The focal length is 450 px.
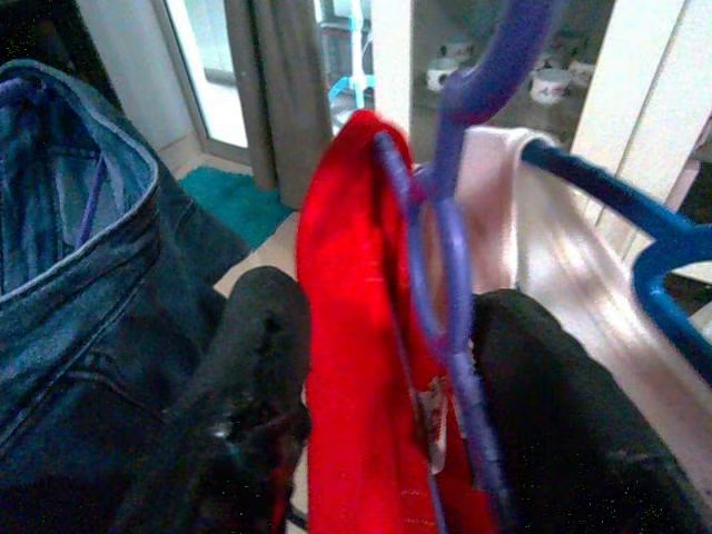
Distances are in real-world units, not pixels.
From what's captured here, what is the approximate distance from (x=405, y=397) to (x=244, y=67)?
1.099 meters

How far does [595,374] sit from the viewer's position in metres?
0.067

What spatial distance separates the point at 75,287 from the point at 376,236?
0.401 feet

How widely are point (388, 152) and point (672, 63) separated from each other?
45.8 centimetres

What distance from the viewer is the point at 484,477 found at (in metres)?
0.075

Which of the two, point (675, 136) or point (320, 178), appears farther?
point (675, 136)

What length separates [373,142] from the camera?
0.540 ft

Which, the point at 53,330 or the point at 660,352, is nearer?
the point at 660,352

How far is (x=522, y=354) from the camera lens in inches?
3.07

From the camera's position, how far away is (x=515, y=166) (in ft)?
0.472

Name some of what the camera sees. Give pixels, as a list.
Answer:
- purple hanger (446, 268)

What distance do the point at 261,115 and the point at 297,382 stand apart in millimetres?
1182

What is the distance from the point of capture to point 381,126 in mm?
165

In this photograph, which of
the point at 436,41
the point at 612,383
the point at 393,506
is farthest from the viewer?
the point at 436,41

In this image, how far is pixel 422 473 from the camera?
0.126 m

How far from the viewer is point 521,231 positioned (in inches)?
5.89

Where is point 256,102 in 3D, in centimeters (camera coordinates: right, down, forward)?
(-25.6, -40.5, 113.3)

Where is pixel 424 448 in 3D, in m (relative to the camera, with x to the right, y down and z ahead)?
(0.020, 0.056, 0.133)
